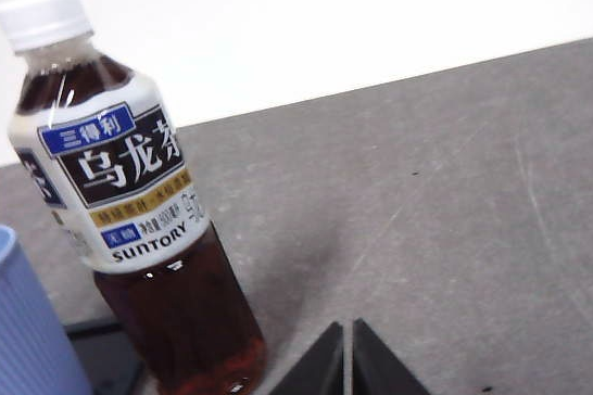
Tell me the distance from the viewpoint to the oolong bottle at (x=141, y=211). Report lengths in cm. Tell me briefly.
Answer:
Along the camera's viewing axis, the oolong bottle at (x=141, y=211) is 20.5 centimetres out.
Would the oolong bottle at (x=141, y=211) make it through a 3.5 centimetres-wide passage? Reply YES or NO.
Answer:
NO.
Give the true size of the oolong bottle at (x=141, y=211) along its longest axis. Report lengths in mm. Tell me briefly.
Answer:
The actual length of the oolong bottle at (x=141, y=211) is close to 210 millimetres.
